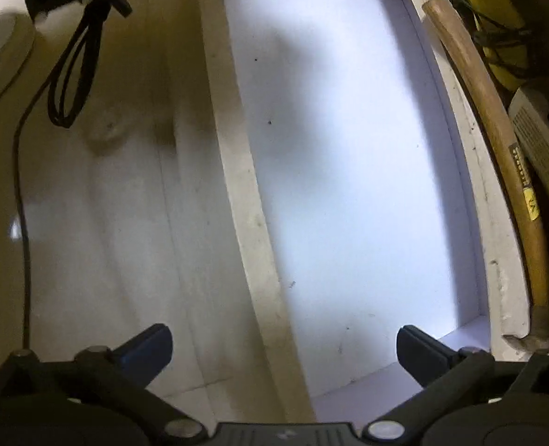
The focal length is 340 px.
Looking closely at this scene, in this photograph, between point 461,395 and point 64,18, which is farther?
point 64,18

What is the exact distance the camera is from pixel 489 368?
72mm

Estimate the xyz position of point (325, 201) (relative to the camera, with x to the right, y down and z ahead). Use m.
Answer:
(0.052, -0.023, 0.360)

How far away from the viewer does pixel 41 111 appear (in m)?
0.28

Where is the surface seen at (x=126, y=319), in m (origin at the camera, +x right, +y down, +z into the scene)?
(-0.138, 0.087, 0.293)

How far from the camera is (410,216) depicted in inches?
15.76

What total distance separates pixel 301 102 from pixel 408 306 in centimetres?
26.5

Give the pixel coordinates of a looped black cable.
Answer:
[76,57]

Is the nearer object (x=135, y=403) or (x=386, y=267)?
(x=135, y=403)

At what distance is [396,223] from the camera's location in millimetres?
391

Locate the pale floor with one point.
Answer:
[109,210]

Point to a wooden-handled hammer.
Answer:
(486,117)

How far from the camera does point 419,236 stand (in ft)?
1.32

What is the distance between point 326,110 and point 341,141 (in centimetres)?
4.0

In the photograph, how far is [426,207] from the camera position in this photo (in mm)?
413

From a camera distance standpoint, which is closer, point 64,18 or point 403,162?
point 64,18

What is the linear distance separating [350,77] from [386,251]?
215mm

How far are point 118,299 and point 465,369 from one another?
0.29 metres

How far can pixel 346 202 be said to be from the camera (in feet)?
1.21

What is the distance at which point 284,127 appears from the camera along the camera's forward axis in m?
0.35
